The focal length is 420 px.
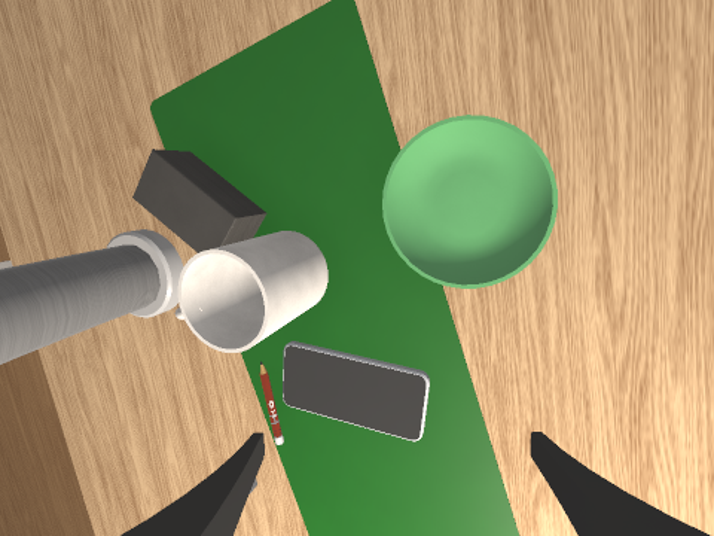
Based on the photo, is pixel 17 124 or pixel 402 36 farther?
pixel 17 124

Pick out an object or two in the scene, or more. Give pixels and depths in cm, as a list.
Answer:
- pencil (271,405): 42.0 cm
- bowl (470,201): 31.4 cm
- phone (356,389): 38.0 cm
- mug (235,295): 36.5 cm
- box (195,201): 35.1 cm

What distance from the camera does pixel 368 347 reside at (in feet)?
1.234

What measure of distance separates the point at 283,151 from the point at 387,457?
0.978ft

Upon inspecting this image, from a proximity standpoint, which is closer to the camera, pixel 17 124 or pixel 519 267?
pixel 519 267

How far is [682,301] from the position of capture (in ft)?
0.927

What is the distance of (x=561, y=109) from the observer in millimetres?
284

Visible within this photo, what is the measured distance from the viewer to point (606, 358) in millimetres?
308

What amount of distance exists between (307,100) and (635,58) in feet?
0.777

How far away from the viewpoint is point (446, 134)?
0.298m

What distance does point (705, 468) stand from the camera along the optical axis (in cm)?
30.0

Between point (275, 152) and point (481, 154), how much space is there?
17.5 cm

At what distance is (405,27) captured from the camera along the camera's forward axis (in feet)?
1.012

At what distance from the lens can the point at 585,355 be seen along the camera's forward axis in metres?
0.313

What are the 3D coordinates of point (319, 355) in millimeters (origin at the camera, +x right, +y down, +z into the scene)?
(-35, 81, 386)

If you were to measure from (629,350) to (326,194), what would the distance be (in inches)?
10.48

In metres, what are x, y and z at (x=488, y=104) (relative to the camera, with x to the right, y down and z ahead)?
(0.096, -0.119, 0.300)

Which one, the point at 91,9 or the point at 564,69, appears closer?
the point at 564,69
